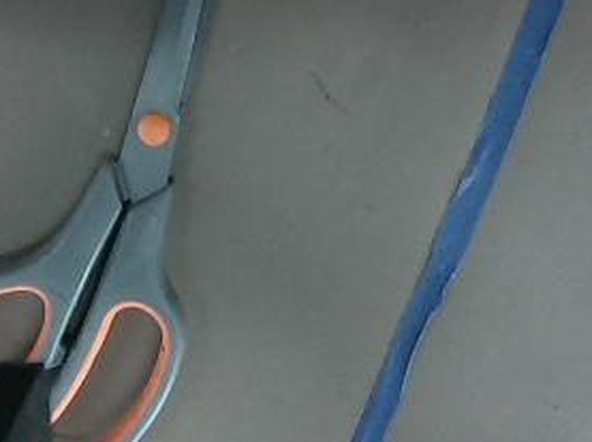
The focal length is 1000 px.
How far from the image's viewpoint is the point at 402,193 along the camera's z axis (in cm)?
30.6

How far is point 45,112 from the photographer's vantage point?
297 mm

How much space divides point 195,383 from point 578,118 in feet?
0.48

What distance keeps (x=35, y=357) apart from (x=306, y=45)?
0.13 m

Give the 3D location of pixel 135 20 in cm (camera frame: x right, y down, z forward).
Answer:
(-4.7, -5.9, 28.7)

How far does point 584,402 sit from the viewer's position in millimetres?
331

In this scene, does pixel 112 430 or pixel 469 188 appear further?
pixel 112 430

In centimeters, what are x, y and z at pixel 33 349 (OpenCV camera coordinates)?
(-8.3, 4.0, 31.9)

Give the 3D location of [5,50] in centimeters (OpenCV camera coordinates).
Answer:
(-8.6, -5.1, 29.1)

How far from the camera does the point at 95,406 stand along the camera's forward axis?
1.078ft

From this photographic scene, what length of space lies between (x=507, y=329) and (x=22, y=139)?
16.3cm

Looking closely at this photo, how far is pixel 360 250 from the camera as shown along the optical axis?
1.028ft

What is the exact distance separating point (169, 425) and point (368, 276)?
8.4 cm

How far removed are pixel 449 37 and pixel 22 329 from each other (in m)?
0.16

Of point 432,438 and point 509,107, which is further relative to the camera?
point 432,438

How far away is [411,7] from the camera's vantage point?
286mm

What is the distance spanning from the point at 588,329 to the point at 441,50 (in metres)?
0.10

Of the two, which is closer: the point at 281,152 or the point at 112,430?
the point at 281,152

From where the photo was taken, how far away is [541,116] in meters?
0.30

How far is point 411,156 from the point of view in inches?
11.89

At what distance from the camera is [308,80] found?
0.29m
